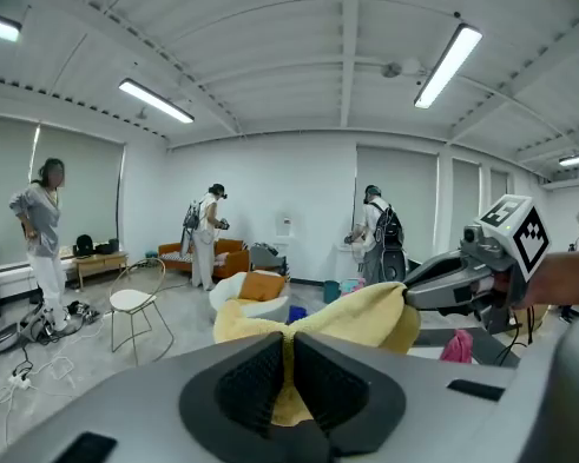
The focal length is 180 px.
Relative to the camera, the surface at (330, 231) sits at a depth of 123 in.
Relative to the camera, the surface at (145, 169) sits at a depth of 130 in.
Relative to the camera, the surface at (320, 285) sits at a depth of 125 in.
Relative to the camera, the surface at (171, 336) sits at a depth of 55 in.
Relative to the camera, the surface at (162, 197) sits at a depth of 151 in.
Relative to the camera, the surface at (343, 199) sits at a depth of 121 in.
